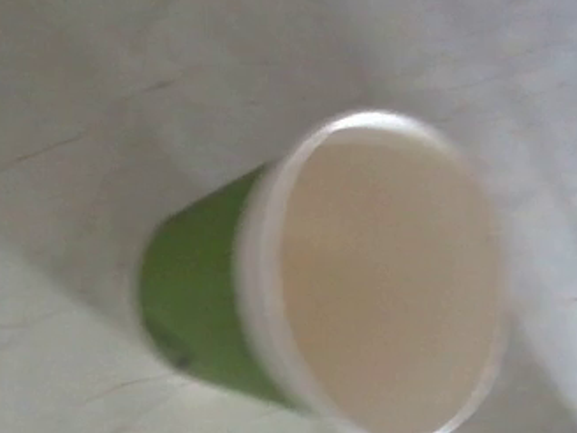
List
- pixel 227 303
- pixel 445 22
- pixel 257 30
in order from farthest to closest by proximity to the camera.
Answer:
1. pixel 445 22
2. pixel 257 30
3. pixel 227 303

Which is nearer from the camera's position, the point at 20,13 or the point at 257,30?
the point at 20,13

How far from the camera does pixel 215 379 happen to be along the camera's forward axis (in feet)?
0.69

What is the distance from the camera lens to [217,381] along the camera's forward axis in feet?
0.70

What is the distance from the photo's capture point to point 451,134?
0.37 m

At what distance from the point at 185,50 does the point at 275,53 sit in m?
0.04

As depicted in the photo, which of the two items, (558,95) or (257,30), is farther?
(558,95)

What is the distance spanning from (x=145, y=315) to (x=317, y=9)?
0.17 metres

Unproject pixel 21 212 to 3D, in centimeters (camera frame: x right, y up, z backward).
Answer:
(-9.0, 0.1, -23.2)

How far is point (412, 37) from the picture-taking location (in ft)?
1.19

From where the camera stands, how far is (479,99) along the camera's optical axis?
0.39m

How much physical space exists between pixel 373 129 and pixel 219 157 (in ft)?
0.35

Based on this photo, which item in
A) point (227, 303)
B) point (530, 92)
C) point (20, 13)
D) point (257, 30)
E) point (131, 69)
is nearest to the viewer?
point (227, 303)

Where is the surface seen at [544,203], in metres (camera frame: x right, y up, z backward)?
(0.152, 0.007, -0.414)

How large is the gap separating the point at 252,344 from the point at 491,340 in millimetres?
75

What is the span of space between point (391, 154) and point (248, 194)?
4.7 cm

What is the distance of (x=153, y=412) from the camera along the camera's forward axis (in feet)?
0.82

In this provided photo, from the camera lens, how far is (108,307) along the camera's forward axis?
0.804 feet

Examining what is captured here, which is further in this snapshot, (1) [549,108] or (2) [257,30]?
(1) [549,108]

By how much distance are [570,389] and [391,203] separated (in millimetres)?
259

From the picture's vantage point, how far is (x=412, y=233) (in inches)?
8.51

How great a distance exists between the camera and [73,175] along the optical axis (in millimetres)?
245

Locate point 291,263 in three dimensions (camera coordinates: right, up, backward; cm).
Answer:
(0.1, -1.8, -26.3)
